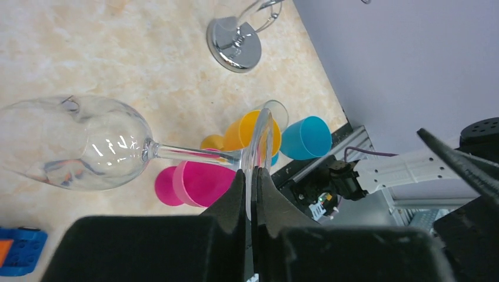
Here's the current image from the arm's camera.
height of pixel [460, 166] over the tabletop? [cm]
44.3

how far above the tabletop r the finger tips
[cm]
36.6

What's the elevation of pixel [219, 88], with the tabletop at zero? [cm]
0.0

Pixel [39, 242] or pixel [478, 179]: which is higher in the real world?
pixel [478, 179]

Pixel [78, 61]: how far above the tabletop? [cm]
0.0

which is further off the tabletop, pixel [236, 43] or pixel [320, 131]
pixel [320, 131]

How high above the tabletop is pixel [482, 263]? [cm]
43.0

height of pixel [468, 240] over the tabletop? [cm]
42.4

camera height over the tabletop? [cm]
49.0

